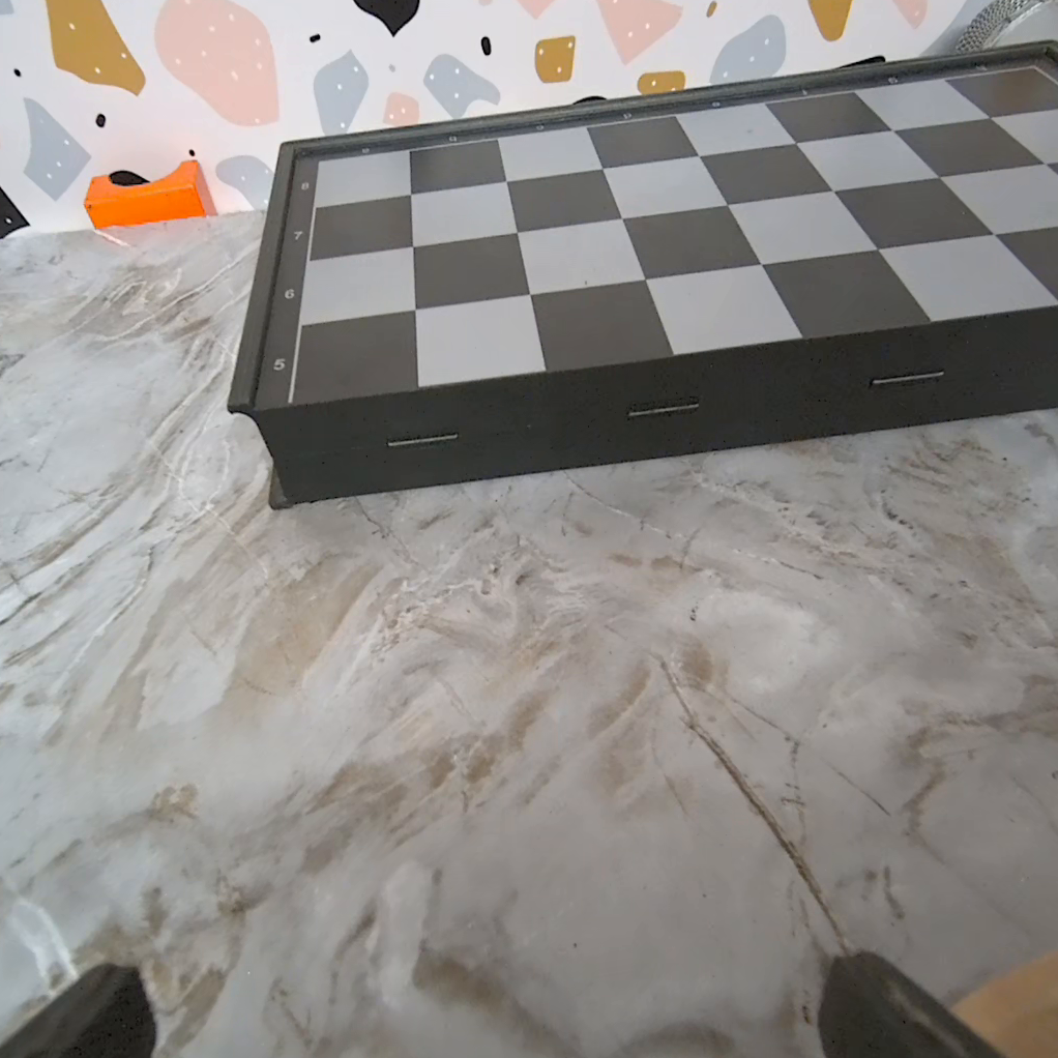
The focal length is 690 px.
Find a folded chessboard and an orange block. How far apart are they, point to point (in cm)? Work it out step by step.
Folded chessboard: at (796, 245), depth ~ 23.9 cm
Orange block: at (148, 190), depth ~ 36.5 cm
Difference across the image ~ 29.8 cm
Depth difference = 36.5 - 23.9 = 12.6 cm
Straight-line distance = sqrt(difference across the image**2 + depth difference**2) = sqrt(29.8**2 + 12.6**2) = 32.4 cm
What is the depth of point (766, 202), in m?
0.256
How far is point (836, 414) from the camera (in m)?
0.232
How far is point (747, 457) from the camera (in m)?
0.239
